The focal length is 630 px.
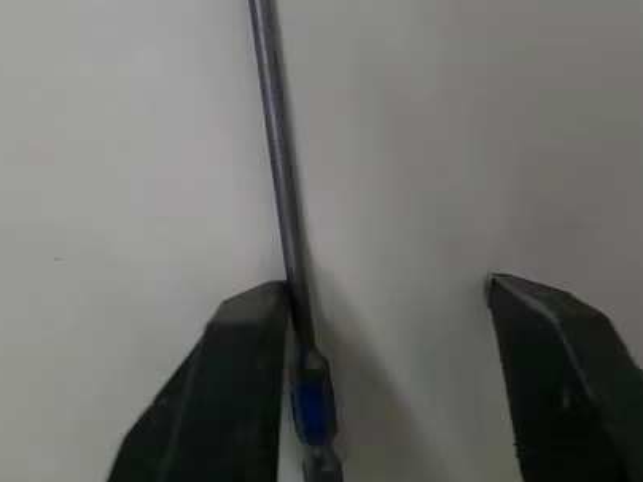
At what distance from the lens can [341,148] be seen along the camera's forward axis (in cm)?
9.7

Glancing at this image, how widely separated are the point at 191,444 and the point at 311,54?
0.058 m

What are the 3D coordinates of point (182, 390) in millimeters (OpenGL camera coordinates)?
(-16, -17, -71)

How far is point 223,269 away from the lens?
0.100 meters

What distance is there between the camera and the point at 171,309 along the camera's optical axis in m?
0.101

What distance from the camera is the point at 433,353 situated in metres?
0.102

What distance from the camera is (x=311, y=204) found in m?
0.098

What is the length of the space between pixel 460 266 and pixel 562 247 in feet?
0.054

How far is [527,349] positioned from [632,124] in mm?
41

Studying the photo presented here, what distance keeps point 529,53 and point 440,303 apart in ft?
0.134

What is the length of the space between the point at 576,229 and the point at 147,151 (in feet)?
0.223

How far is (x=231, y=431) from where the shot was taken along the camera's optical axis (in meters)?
0.065

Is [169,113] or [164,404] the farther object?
[169,113]

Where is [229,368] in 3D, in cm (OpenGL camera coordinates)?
(-1.0, -1.5, -7.2)

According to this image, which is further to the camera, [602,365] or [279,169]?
[279,169]

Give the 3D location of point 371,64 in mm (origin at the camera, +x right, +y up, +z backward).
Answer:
(8, 27, -95)

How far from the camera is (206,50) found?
3.69 inches

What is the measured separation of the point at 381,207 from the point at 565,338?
0.036 m

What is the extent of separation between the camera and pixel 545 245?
0.099m

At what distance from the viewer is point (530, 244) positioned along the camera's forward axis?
0.325ft

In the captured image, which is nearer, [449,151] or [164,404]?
[164,404]
